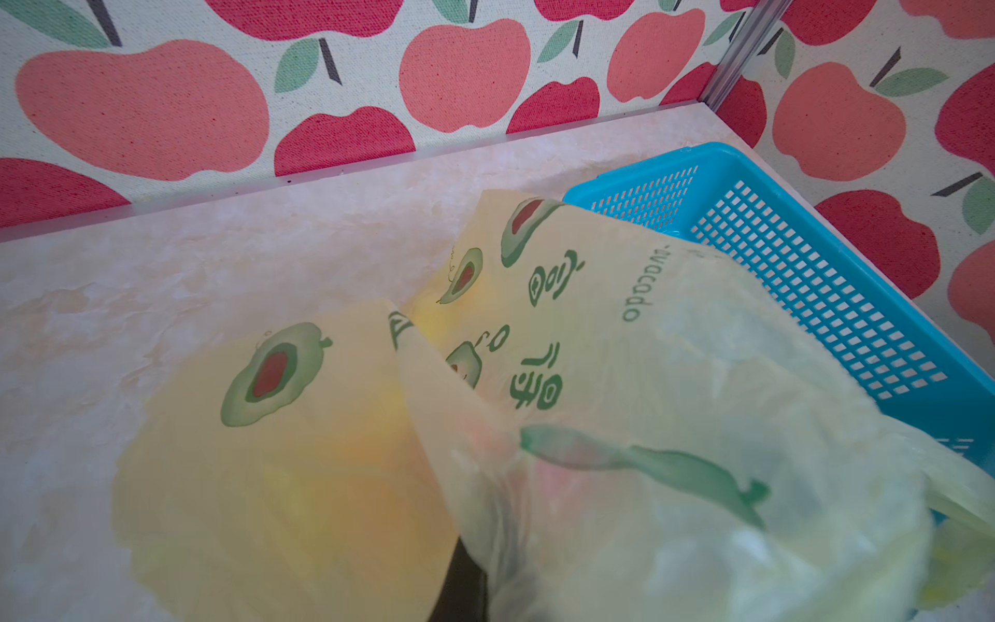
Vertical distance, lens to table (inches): 13.0
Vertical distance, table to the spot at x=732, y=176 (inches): 3.4
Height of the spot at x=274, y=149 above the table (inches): 0.6
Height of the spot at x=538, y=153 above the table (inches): 0.0
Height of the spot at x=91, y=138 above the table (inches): 2.2
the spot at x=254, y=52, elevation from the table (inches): 4.5
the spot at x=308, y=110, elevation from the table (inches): 2.1
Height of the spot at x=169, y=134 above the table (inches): 2.0
